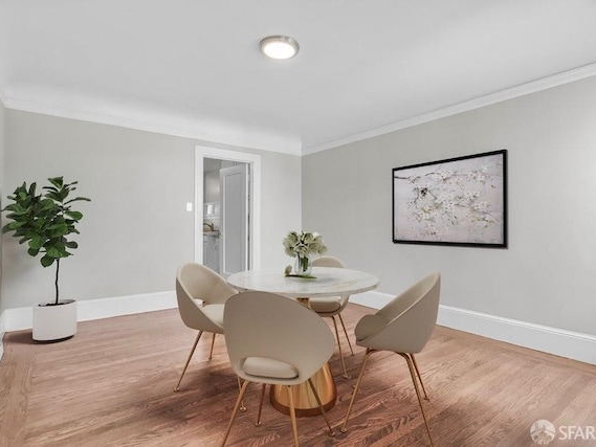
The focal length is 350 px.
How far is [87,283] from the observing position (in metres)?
3.90

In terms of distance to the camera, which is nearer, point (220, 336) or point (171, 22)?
point (171, 22)

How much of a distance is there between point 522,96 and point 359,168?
204 cm

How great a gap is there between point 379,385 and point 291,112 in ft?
10.2

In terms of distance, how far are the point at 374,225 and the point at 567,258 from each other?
210cm

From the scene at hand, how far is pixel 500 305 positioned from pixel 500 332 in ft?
0.84

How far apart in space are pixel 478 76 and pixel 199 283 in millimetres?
2997

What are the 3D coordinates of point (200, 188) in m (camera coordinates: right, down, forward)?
(-1.33, -0.47, 4.71)

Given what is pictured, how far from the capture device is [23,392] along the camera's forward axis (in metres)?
2.26

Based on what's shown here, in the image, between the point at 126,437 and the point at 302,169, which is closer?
the point at 126,437

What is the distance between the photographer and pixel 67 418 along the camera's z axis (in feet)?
6.44

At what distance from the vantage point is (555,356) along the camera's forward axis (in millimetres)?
2919

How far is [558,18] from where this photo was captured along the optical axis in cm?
221

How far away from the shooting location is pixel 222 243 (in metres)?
6.04

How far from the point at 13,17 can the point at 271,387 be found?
2952mm

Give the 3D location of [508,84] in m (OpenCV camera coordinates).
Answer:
(1.94, -1.28, 3.18)

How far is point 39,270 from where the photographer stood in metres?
3.66

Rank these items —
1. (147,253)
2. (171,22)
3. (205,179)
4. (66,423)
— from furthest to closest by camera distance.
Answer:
(205,179), (147,253), (171,22), (66,423)

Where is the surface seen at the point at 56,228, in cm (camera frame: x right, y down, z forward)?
(-223, 5, 318)

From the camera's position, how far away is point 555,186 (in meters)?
2.99

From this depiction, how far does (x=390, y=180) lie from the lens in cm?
438

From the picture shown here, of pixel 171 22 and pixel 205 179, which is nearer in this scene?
pixel 171 22

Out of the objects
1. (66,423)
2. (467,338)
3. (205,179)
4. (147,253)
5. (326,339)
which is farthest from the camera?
(205,179)
